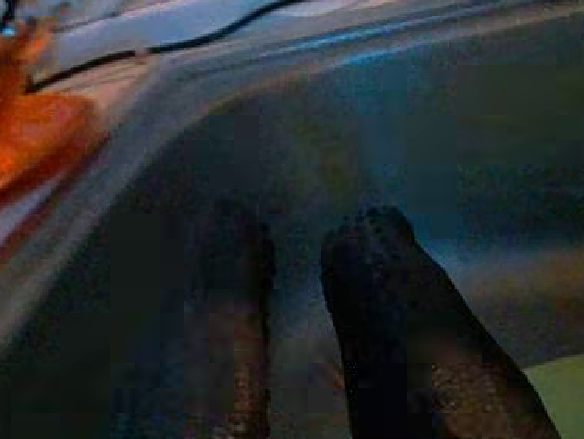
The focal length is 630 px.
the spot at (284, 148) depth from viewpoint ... 36.8 cm
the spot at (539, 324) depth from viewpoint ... 35.9 cm
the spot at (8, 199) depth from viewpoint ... 29.2 cm
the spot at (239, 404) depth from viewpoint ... 6.2 cm
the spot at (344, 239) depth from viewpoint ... 9.4 cm
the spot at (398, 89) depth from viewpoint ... 36.1 cm
